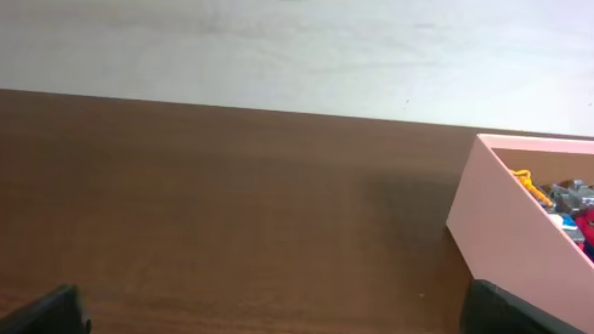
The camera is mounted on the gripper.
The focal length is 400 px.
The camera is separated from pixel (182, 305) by 11.7 inches.
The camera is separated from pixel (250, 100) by 24.4 inches.
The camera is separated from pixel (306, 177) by 18.3 inches.
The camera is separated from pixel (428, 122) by 24.9 inches.
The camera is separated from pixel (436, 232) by 15.6 inches.
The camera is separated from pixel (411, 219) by 16.2 inches.
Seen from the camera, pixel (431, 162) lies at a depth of 20.5 inches.
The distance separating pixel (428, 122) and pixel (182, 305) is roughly 18.9 inches.
